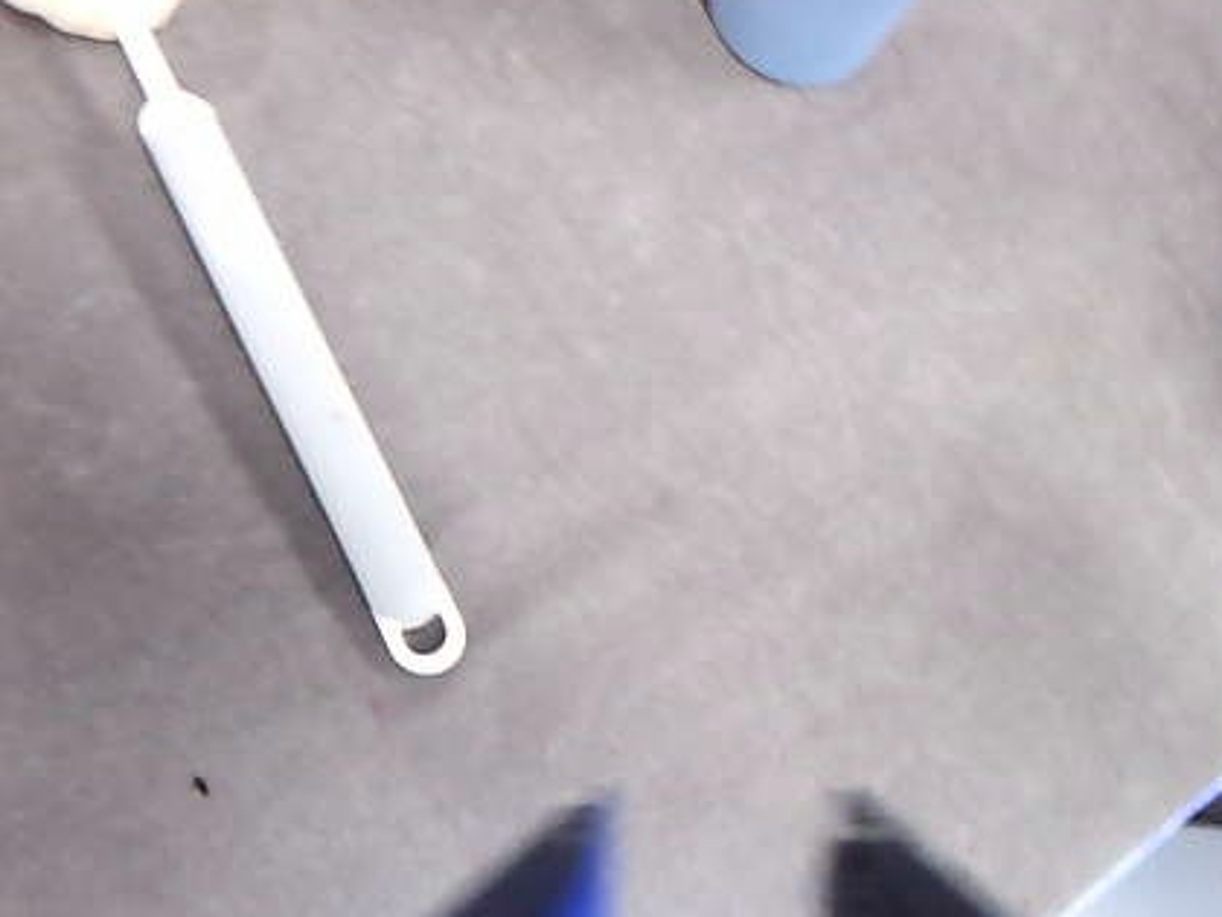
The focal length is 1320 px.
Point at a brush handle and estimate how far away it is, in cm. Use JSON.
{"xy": [391, 560], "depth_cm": 32.9}
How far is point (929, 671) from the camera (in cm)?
36.9
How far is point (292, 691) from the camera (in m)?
0.326
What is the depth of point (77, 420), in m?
0.336
